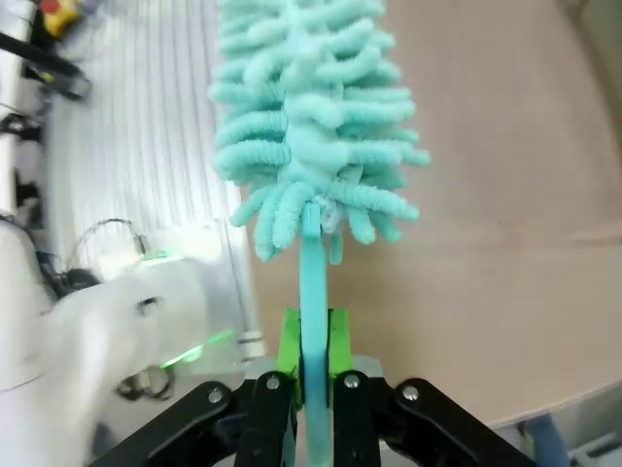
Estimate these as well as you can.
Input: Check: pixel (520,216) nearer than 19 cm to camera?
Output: no
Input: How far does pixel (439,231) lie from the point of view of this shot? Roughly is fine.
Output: 33 cm
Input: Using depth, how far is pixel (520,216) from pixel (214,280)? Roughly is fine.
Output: 42 cm
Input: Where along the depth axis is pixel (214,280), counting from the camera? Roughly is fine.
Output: 51 cm
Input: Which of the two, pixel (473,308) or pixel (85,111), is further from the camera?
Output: pixel (85,111)
